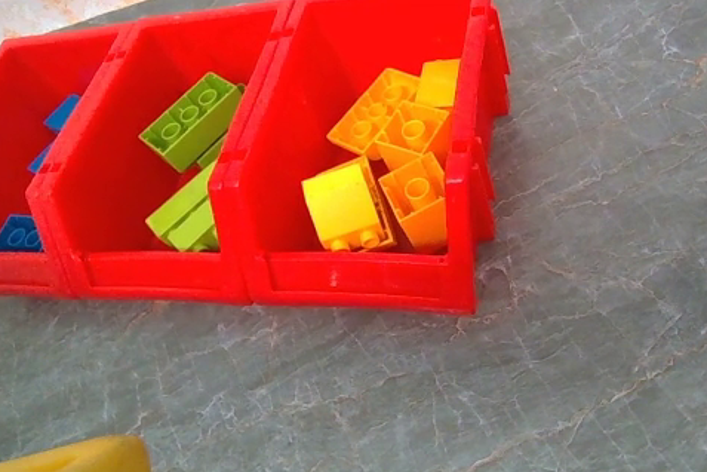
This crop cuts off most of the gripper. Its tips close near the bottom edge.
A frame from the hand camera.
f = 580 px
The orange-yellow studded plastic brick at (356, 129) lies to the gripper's left.
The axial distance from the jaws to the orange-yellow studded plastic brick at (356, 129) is 28 cm.
